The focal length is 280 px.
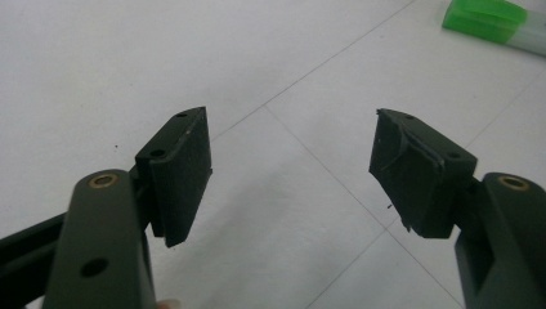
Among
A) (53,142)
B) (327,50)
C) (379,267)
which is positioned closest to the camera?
(379,267)

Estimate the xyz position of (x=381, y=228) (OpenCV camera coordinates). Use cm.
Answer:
(5.2, 3.5, 13.4)

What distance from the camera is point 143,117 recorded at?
16.0 cm

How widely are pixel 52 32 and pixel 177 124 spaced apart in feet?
0.55

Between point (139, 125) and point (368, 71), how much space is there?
14.0cm

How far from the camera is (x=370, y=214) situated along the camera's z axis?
0.449ft

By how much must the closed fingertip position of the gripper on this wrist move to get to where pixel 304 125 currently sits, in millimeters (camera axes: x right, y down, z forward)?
(13, -12, 50)

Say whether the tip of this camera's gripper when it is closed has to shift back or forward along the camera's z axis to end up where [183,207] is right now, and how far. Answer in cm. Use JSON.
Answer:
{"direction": "back", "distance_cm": 2.2}

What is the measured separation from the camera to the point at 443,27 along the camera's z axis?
188mm

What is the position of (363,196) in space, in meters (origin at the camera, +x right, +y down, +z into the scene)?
(0.046, 0.021, 0.141)

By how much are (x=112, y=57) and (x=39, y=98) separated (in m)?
0.05

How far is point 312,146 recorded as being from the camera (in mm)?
152

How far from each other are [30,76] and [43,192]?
82 mm

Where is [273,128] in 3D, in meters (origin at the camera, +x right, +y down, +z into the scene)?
(0.000, -0.015, 0.157)

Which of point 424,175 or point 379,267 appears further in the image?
point 379,267

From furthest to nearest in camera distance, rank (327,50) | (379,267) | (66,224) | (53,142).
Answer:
1. (327,50)
2. (53,142)
3. (379,267)
4. (66,224)

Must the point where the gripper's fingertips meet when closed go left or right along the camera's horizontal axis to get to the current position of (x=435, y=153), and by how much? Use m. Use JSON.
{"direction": "right", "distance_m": 0.040}

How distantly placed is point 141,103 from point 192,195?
9.7 cm

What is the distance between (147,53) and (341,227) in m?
0.16

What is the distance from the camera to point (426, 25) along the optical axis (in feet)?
0.62

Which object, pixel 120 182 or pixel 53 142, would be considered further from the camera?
pixel 53 142

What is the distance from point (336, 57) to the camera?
0.585 ft

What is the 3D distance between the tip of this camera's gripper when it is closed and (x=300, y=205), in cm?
4.4

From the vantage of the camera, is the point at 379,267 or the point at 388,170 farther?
the point at 379,267

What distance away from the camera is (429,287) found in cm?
12.3

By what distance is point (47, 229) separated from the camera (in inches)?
2.65

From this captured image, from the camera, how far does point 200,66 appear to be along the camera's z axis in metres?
0.18
